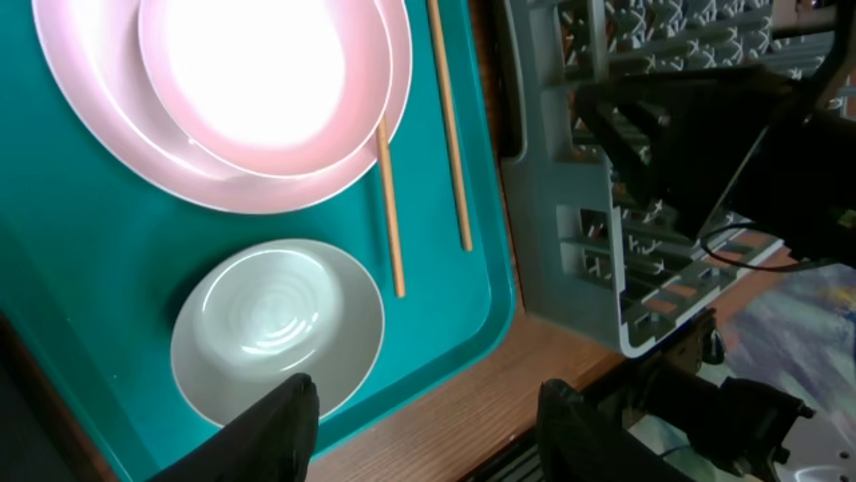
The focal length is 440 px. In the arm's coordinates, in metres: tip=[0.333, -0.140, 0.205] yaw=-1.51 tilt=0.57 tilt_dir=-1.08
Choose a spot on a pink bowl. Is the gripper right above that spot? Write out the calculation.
Pink bowl: at (269, 68)
Going straight down, the gripper lands at: (270, 240)
Gap right in the picture: about 0.012 m
Gap up in the picture: about 0.094 m
Picture right, in the arm's axes = (cos(yaw), sin(yaw)) = (cos(-1.51), sin(-1.51)) = (0.061, -0.998)
Picture up, in the arm's axes = (-sin(yaw), cos(yaw)) = (0.998, 0.061)
Move = gap right * picture right + gap up * picture up = 0.012 * (0.061, -0.998) + 0.094 * (0.998, 0.061) = (0.095, -0.006) m
Target = tip + move = (0.333, -0.140) + (0.095, -0.006) = (0.428, -0.146) m
Distance to move = sqrt(0.095^2 + (-0.006)^2) = 0.095 m
Lined up (within 0.02 m)? 0.095 >= 0.02, so no
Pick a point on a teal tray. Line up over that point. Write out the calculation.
Teal tray: at (111, 247)
Going straight down, the gripper lands at: (270, 240)
Gap right in the picture: about -0.076 m
Gap up in the picture: about -0.003 m
Picture right, in the arm's axes = (cos(yaw), sin(yaw)) = (cos(-1.51), sin(-1.51)) = (0.061, -0.998)
Picture up, in the arm's axes = (-sin(yaw), cos(yaw)) = (0.998, 0.061)
Move = gap right * picture right + gap up * picture up = -0.076 * (0.061, -0.998) + (-0.003) * (0.998, 0.061) = (-0.008, 0.076) m
Target = tip + move = (0.333, -0.140) + (-0.008, 0.076) = (0.325, -0.064) m
Distance to move = sqrt((-0.008)^2 + 0.076^2) = 0.076 m
Lined up before the move (within 0.02 m)? 0.076 >= 0.02, so no
